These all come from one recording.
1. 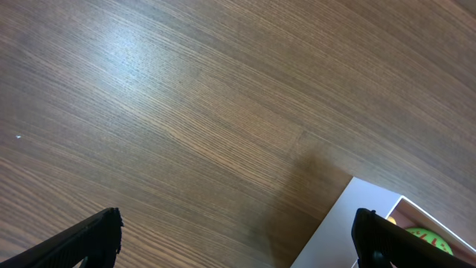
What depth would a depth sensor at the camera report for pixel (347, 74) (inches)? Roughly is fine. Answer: Roughly 14 inches.
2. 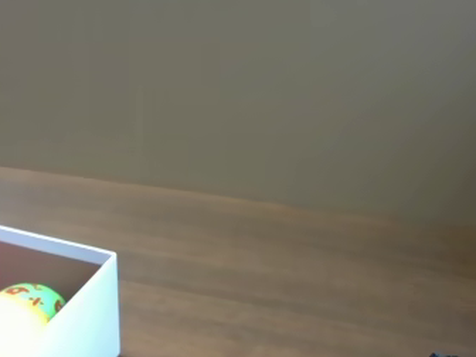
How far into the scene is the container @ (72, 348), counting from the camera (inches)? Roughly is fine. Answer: Roughly 10 inches.
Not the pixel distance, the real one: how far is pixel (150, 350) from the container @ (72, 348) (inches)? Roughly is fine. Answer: Roughly 4 inches.
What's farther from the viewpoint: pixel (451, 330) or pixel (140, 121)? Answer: Pixel (140, 121).
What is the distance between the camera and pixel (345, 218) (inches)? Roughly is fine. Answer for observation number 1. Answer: Roughly 12 inches.
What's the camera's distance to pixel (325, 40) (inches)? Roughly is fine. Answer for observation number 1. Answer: Roughly 14 inches.
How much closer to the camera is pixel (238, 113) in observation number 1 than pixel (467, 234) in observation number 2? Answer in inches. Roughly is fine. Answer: 11 inches.
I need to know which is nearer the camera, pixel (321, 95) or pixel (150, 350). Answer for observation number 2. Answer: Pixel (150, 350).
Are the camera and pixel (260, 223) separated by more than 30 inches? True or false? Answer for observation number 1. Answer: False.
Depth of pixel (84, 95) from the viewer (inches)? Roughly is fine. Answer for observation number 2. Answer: Roughly 24 inches.
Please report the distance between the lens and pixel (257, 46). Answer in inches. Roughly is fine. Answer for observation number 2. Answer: Roughly 22 inches.
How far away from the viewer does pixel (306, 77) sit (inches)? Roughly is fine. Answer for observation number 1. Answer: Roughly 13 inches.
